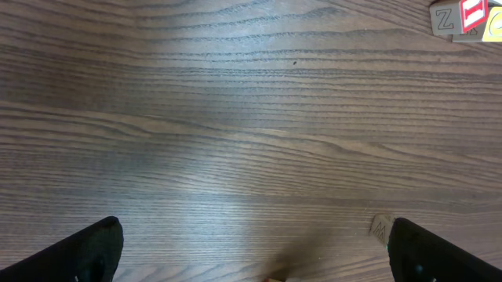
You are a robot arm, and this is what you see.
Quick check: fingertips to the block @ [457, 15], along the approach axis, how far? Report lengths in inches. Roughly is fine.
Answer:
7 in
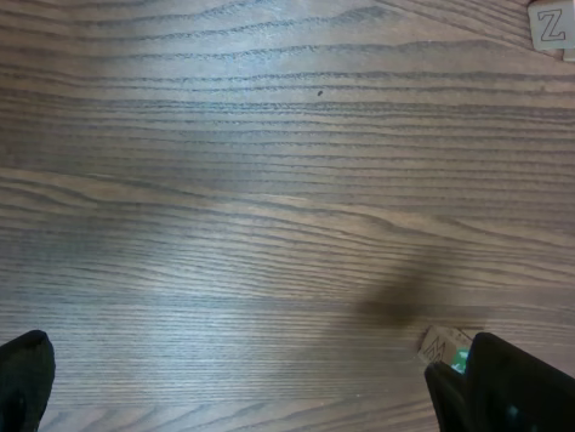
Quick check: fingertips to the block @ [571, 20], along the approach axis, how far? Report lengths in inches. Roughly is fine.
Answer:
7 in
